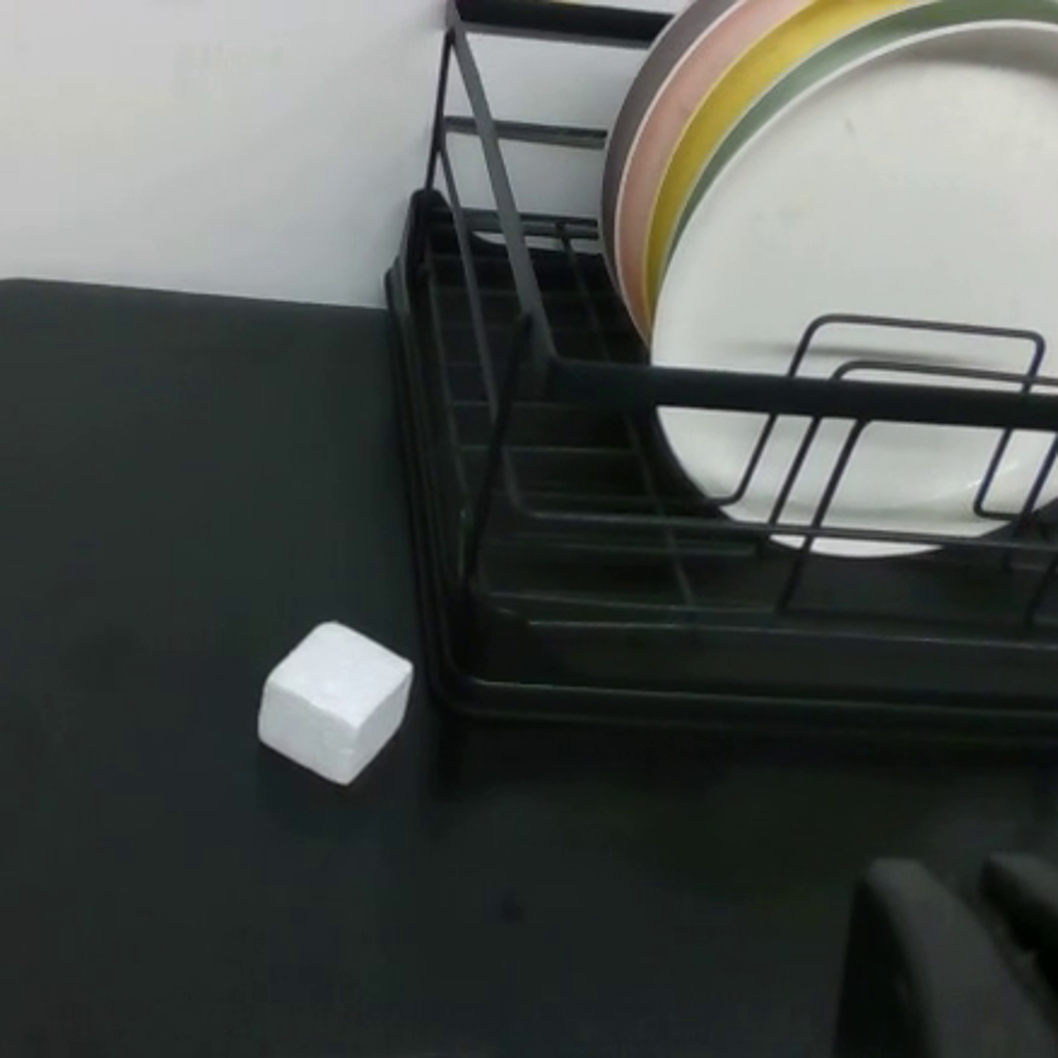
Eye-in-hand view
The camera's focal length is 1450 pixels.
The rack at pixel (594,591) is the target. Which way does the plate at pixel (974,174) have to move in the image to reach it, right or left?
left
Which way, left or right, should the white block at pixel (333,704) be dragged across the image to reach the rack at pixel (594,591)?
right
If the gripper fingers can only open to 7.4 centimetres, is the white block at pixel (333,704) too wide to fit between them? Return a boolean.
false
